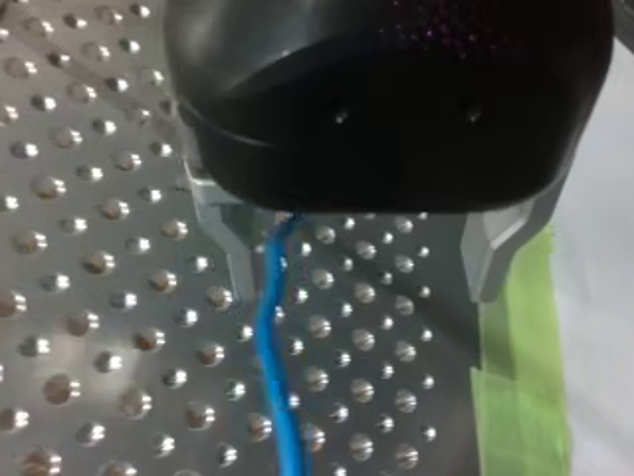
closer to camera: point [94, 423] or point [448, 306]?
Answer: point [94, 423]
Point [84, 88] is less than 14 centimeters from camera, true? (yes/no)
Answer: no
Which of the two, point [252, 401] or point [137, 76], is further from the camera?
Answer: point [137, 76]
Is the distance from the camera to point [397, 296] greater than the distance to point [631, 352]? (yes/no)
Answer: no
